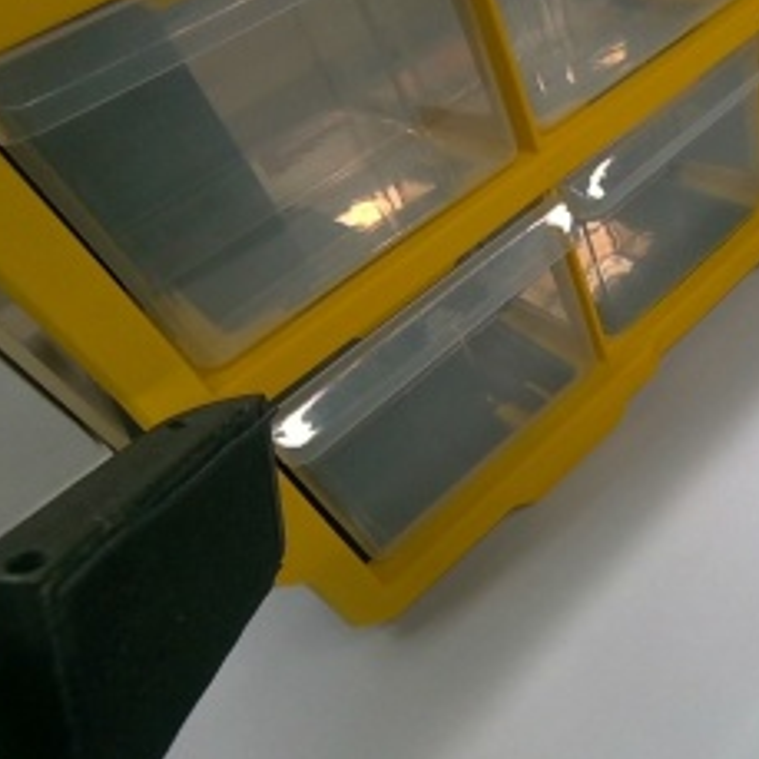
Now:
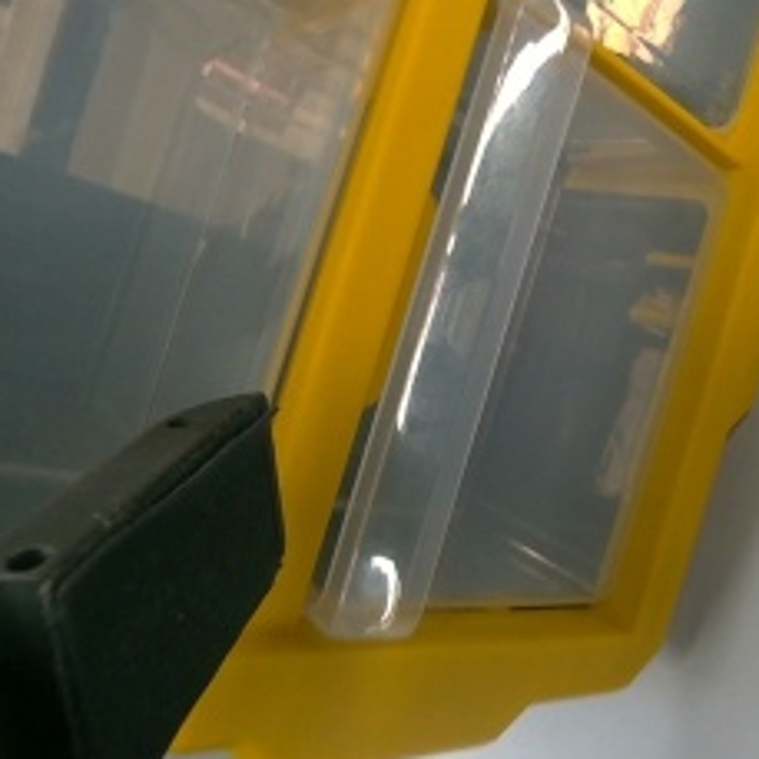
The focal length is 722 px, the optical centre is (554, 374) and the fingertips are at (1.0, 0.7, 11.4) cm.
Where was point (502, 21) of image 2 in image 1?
[543, 206]
